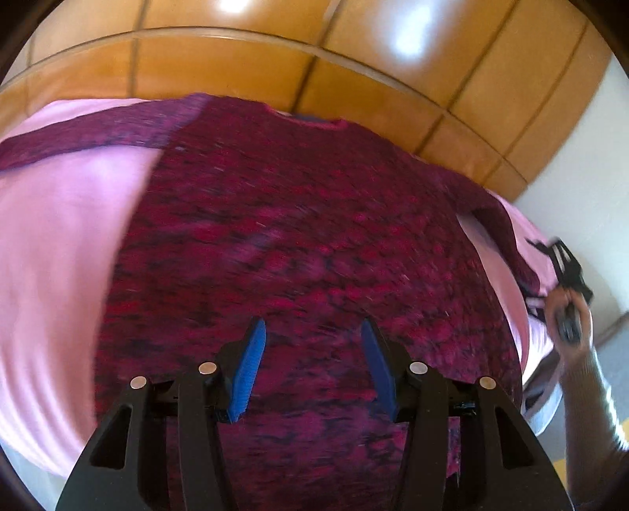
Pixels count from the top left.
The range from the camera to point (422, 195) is 30.4 centimetres.
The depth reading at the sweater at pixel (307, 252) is 18.4 centimetres.
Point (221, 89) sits 39.5 centimetres from the camera.
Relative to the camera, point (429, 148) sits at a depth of 59.6 centimetres.
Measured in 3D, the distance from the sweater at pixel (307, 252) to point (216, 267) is 6.8 centimetres.
